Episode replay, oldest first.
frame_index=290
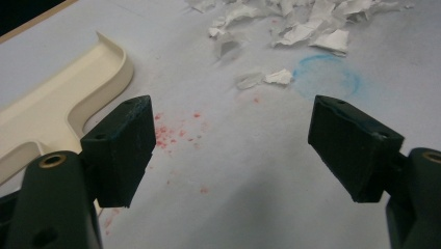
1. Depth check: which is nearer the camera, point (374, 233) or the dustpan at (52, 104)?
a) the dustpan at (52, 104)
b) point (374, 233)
b
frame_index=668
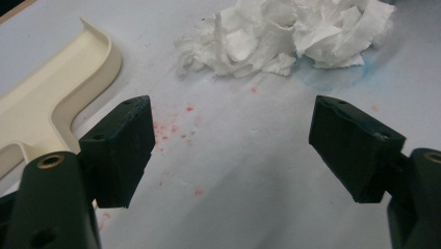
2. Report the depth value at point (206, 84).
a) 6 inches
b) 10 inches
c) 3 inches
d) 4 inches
a
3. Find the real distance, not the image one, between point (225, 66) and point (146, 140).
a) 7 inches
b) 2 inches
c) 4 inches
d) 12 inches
c
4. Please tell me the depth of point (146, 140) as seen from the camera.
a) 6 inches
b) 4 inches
b
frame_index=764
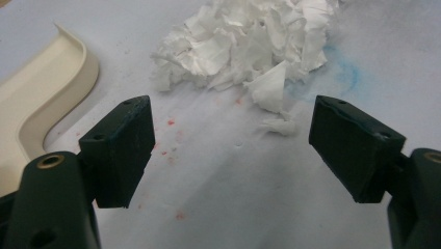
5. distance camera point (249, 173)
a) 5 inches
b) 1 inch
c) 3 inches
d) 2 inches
a
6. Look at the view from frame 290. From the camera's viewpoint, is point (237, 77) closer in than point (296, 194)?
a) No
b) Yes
a
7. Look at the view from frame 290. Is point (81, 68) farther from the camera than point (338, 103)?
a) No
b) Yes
b
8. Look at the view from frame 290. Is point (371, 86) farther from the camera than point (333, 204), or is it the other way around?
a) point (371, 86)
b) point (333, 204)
a
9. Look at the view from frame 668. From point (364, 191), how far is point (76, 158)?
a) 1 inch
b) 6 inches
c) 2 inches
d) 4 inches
d
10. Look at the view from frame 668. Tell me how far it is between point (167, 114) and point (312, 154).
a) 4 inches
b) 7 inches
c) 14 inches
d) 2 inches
a
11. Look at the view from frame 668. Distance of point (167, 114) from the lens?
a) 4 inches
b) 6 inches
b
